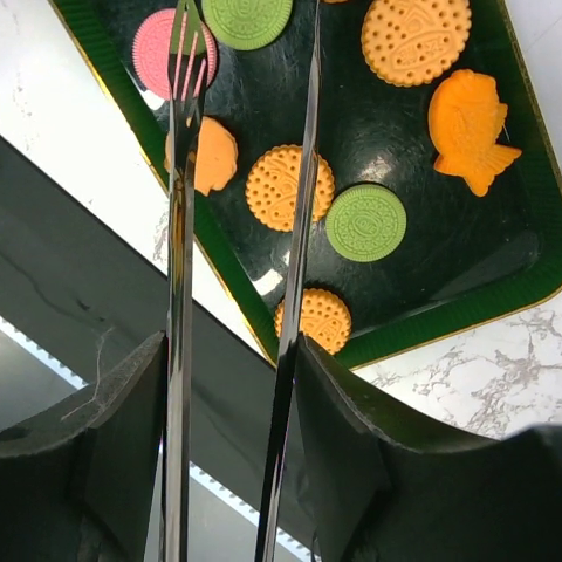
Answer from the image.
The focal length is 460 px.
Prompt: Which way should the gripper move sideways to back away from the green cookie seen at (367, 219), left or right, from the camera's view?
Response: Left.

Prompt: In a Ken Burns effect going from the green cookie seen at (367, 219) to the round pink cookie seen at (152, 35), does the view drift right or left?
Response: Left.

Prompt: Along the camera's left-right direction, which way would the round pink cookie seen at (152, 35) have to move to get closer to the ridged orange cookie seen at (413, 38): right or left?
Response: Right.

